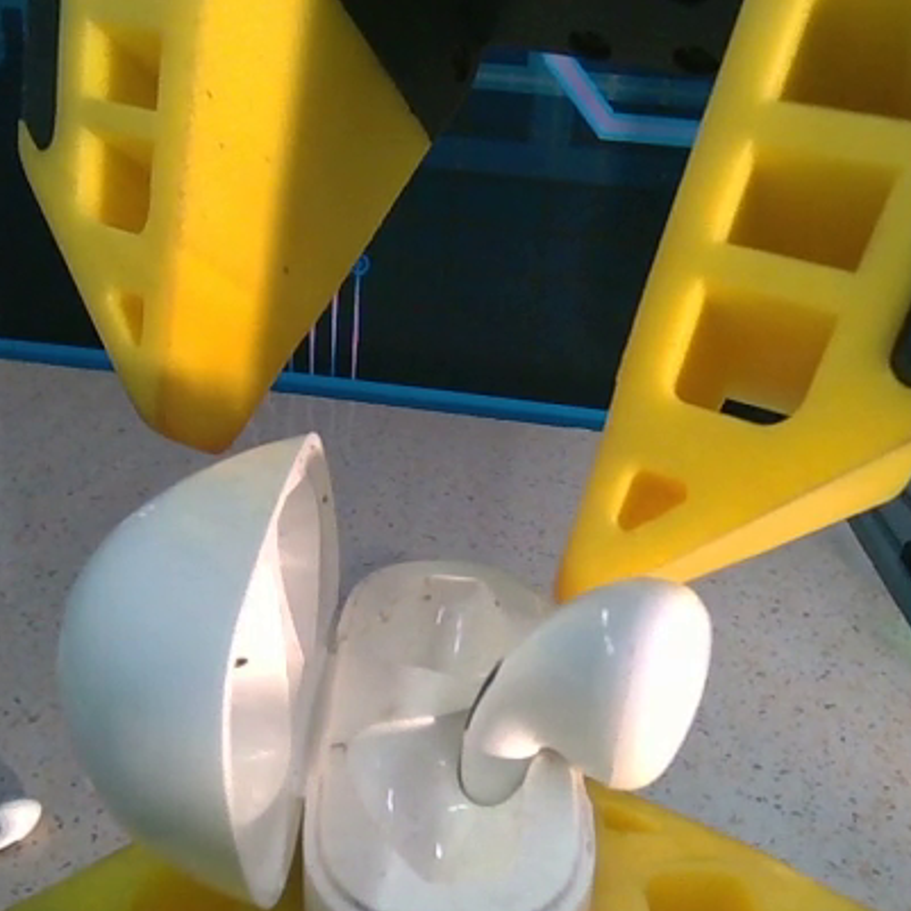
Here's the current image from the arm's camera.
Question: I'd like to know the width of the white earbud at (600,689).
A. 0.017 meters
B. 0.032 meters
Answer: A.

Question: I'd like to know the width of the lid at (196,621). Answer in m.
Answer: 0.020 meters

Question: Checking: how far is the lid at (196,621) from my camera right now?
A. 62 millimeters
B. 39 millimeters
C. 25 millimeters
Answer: A.

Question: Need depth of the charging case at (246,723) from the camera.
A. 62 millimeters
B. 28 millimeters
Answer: A.

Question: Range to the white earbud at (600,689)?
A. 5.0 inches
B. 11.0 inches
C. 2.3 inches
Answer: C.

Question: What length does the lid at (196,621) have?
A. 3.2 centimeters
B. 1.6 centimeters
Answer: A.

